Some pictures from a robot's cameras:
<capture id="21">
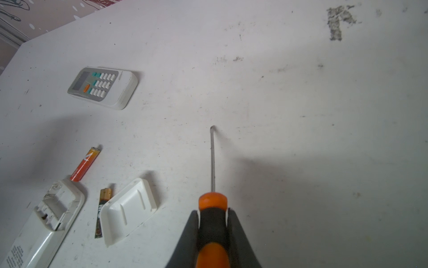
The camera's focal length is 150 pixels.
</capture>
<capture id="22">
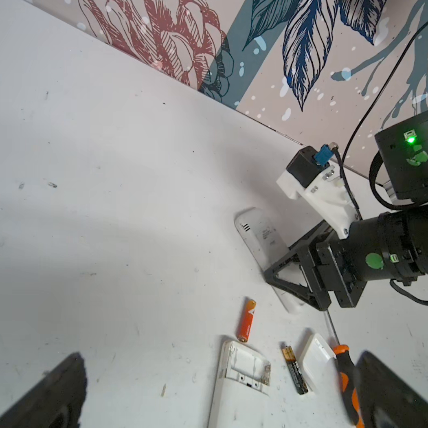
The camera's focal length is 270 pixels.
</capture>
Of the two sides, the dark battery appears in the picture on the right.
